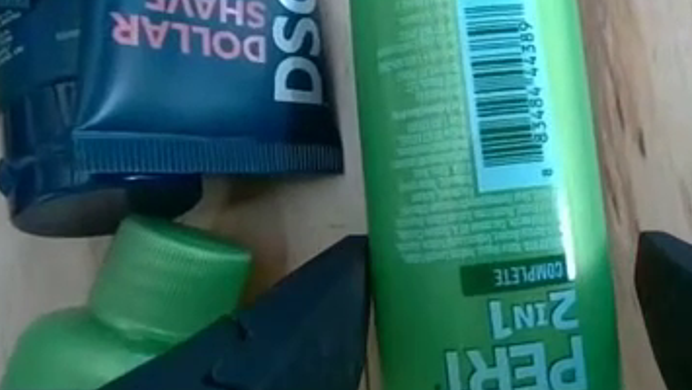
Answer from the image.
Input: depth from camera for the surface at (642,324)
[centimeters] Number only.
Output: 10.8
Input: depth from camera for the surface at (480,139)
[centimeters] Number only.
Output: 8.9
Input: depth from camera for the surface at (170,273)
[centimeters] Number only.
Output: 10.3
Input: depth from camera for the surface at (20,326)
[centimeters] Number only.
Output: 13.3
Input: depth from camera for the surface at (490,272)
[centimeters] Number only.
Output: 8.8
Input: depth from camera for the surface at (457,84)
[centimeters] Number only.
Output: 9.0
